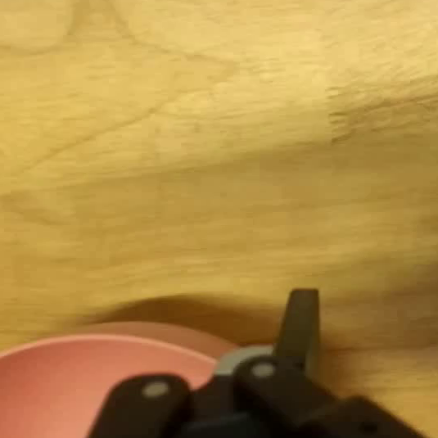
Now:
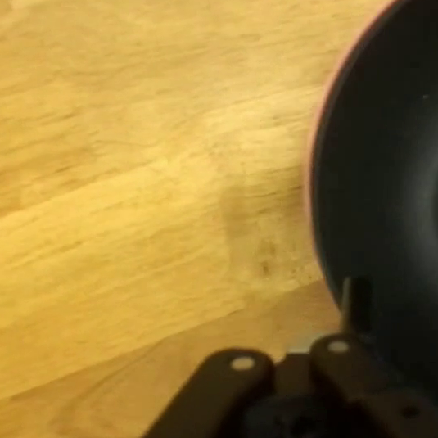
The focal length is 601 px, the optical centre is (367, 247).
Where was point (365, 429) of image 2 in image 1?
on the gripper
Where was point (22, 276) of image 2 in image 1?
out of view
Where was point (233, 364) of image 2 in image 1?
on the gripper
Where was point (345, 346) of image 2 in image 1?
on the gripper
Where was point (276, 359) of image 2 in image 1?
on the gripper
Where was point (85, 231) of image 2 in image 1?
out of view
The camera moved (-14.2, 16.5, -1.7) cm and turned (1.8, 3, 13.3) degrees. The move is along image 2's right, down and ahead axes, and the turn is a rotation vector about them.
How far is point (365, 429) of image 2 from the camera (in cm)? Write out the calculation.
Match in image 1: it moves with the camera, so can't triangulate
Depth by eye ≈ 9.6 cm
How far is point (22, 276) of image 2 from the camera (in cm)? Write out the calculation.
Match in image 1: out of view, so can't triangulate
Depth by eye ≈ 27.0 cm
